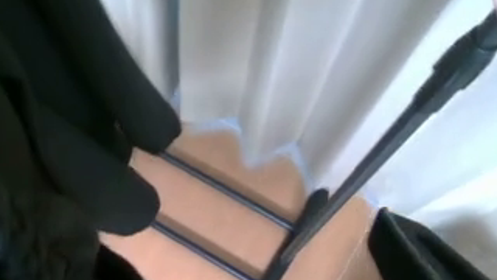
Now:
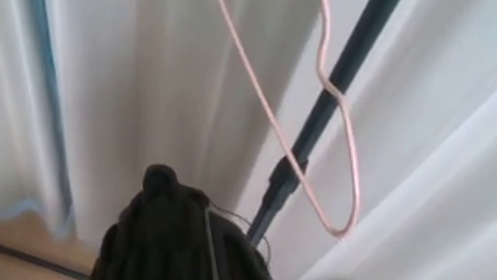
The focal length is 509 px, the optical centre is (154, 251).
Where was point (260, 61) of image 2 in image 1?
out of view
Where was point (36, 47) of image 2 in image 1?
out of view
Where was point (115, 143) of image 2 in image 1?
[240, 9]
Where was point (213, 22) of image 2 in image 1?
out of view
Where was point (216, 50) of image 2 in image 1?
out of view
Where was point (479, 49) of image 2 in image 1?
out of view
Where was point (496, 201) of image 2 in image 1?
out of view
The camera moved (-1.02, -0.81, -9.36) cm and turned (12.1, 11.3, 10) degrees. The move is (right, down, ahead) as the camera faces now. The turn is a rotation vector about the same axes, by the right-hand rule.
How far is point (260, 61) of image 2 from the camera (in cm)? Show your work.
In image 1: out of view, so can't triangulate
Depth by eye ≈ 73.6 cm
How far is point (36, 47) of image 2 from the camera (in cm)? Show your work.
In image 1: out of view, so can't triangulate
Depth by eye ≈ 81.6 cm
